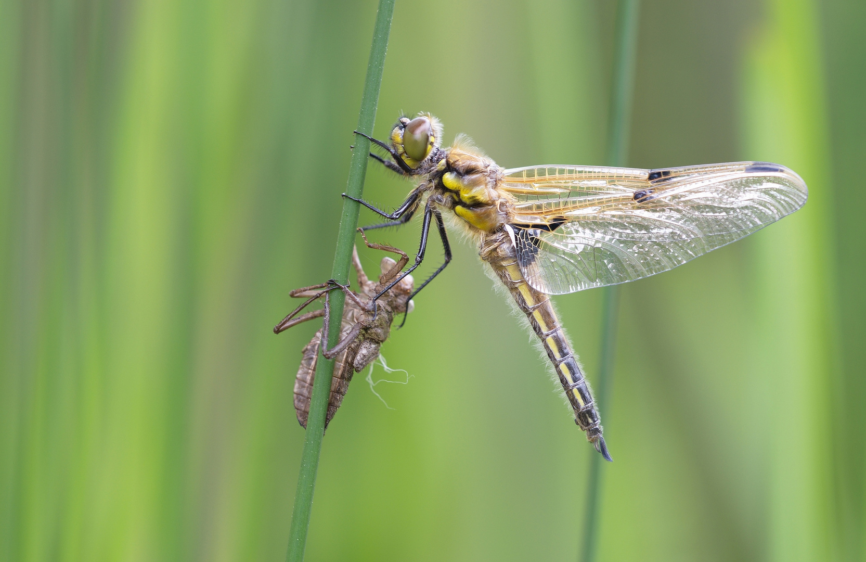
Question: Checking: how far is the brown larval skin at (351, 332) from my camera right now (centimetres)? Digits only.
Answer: 6.4

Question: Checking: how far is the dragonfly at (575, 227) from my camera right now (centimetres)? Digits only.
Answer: 7.5

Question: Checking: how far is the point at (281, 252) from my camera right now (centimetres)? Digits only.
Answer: 6.1

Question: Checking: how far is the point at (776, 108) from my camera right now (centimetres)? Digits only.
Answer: 6.4

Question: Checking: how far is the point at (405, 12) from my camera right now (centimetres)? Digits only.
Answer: 6.5

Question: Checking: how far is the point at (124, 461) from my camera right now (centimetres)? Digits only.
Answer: 5.1

